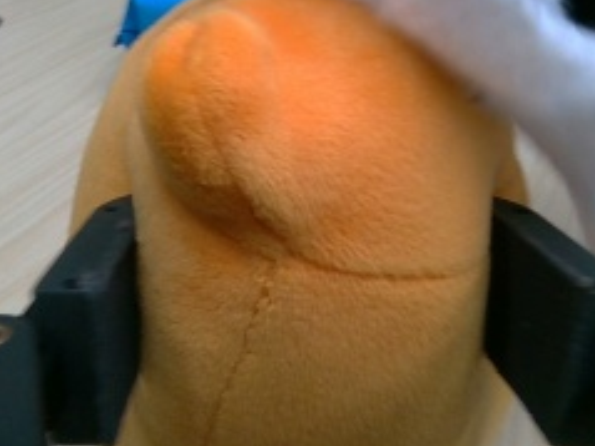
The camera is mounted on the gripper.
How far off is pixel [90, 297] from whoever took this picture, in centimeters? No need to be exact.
6cm

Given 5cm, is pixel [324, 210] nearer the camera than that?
nope

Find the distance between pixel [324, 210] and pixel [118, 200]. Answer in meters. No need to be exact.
0.04m

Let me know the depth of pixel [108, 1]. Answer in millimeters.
433mm

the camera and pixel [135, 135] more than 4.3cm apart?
yep

